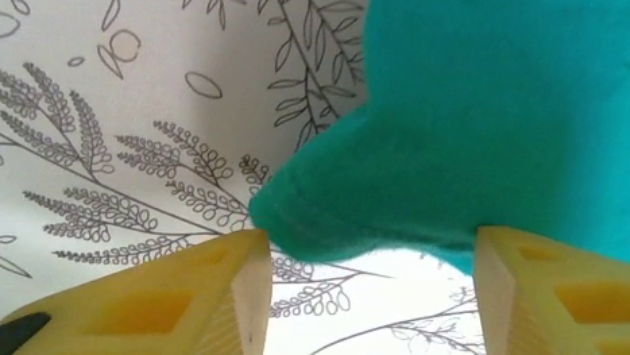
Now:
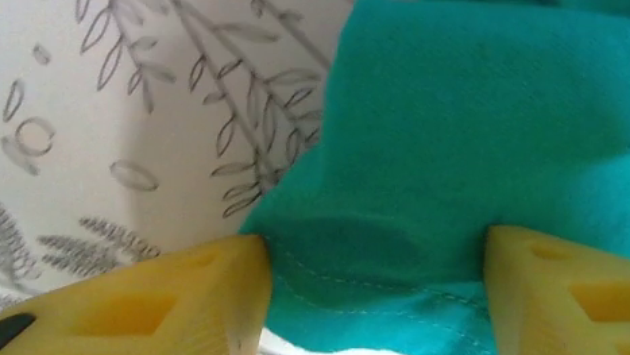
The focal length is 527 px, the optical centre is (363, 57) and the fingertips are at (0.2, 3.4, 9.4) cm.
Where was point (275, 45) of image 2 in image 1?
out of view
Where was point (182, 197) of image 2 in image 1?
[242, 106]
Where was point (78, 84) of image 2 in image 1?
[167, 2]
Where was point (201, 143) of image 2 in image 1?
[262, 59]
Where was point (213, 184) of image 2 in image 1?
[269, 96]
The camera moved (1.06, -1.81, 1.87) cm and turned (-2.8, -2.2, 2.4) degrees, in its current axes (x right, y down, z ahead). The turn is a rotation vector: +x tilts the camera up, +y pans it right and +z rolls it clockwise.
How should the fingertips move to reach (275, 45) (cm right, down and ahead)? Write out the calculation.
Match in image 1: out of view, so can't triangulate
Estimated depth ≈ 8.2 cm
Right of the camera = (x − centre x) × depth / focal length = (275 − 363) × 8.2 / 527 = -1.4 cm
Down from the camera = (y − centre y) × depth / focal length = (45 − 57) × 8.2 / 527 = -0.2 cm
From the fingertips = (right, down, depth) − fingertips = (-1.4, -0.2, 8.2) − (0.2, 3.4, 9.4) = (-1.6, -3.6, -1.2) cm
Would the fingertips close on that exact spot? no
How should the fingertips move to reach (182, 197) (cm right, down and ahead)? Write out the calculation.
Match in image 1: (242, 106)
Lens distortion: small
Corrected for the turn = (242, 106) rotated by (2.8, 2.2, -2.4) degrees = (265, 84)
Shift in y = 84 − 197 = -113 px
Pixels from centre = 84 − 57 = 27 px
Depth = (focal length × move down − pixels from centre × move ahead) / shift = (527 × (-1.81) − 27 × 1.87) / (-113) = (-953.87 − 50.49) / (-113) = -1004.36 / (-113) = 8.9 cm
Right of the camera = (x − centre x) × depth / focal length = (182 − 363) × 8.9 / 527 = -3.1 cm
Down from the camera = (y − centre y) × depth / focal length = (197 − 57) × 8.9 / 527 = 2.4 cm
From the fingertips = (right, down, depth) − fingertips = (-3.1, 2.4, 8.9) − (0.2, 3.4, 9.4) = (-3.3, -1.0, -0.5) cm
Would the fingertips close on that exact spot? maybe
